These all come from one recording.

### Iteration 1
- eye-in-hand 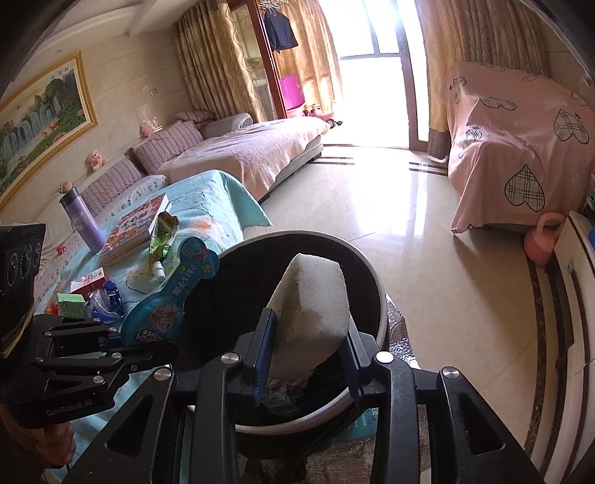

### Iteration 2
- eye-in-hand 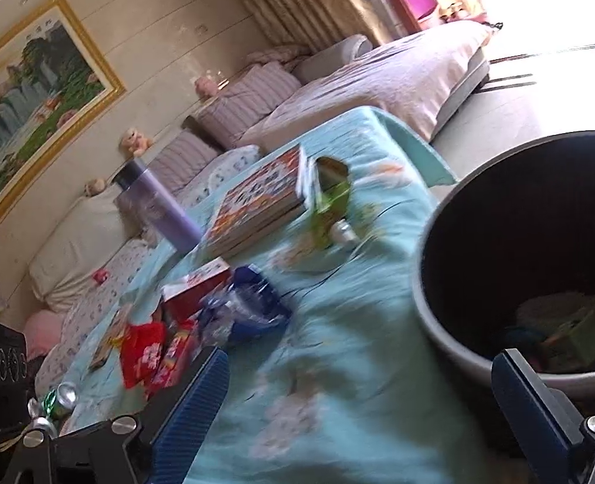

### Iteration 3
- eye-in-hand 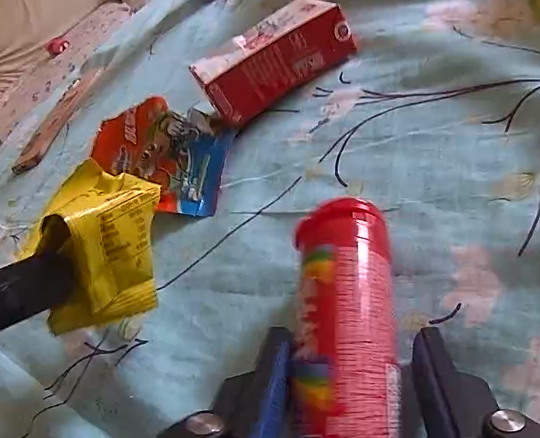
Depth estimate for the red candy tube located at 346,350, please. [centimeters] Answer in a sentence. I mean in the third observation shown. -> That's 9.9cm.
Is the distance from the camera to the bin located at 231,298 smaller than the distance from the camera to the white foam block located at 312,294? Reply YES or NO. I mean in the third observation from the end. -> NO

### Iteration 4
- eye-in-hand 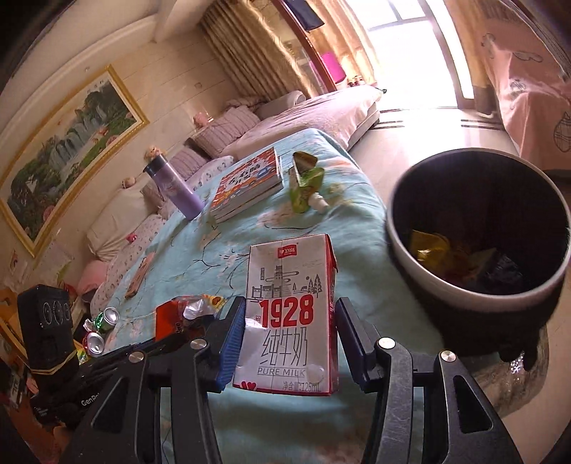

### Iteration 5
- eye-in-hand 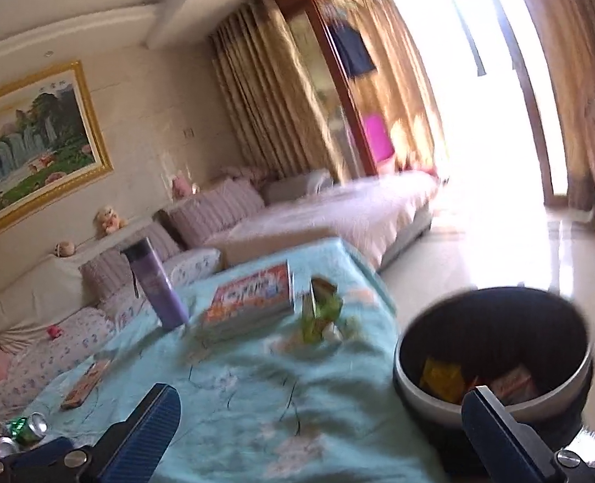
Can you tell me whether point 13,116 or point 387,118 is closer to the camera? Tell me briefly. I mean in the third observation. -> Looks like point 387,118.
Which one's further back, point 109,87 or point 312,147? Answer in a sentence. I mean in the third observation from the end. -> That would be point 109,87.
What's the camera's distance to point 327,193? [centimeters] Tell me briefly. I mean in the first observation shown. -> About 137.6cm from the camera.
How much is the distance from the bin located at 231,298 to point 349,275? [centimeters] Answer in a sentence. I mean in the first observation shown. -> My estimate is 14.2cm.
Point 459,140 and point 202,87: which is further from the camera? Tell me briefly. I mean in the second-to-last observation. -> Point 202,87.
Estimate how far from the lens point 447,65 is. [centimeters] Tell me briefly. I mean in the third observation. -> Somewhere near 18.8cm.
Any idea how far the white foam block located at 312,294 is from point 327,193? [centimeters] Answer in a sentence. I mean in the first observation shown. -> That's roughly 134.3cm.
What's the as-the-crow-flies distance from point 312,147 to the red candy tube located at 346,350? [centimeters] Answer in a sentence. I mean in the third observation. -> My estimate is 11.9cm.
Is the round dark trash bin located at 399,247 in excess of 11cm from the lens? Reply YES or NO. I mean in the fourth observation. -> YES
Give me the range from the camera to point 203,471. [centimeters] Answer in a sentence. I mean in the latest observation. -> I'd say 26.9cm.
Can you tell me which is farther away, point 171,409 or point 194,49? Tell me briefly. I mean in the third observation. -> Probably point 194,49.
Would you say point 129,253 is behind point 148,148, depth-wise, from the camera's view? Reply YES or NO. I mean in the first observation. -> NO
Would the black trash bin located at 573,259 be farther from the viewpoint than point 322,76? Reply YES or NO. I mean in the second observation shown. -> NO
